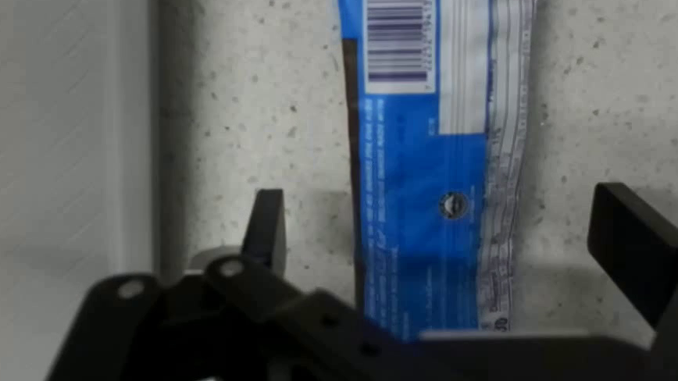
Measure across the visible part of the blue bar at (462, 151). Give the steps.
Actual size ≈ 4.9 cm
Edges: (350, 157), (525, 148)
Size in pixels = √((525 − 350)² + (157 − 148)²) = 175 px
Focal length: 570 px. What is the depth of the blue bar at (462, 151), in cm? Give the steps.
Depth = focal length × actual size / size in pixels = 570 × 4.9 / 175 = 16.0 cm
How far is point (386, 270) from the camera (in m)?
0.166
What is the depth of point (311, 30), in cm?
16.6
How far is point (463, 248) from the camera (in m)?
0.167
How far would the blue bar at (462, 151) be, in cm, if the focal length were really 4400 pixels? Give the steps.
Depth = focal length × actual size / size in pixels = 4400 × 4.9 / 175 = 123.2 cm
